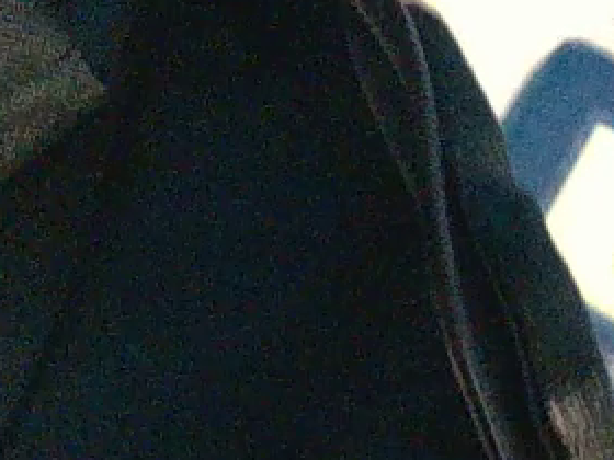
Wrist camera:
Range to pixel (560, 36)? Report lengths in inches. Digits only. 15
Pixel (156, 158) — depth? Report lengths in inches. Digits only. 8
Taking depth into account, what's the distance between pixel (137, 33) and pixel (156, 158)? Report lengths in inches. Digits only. 1
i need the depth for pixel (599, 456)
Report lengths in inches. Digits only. 4
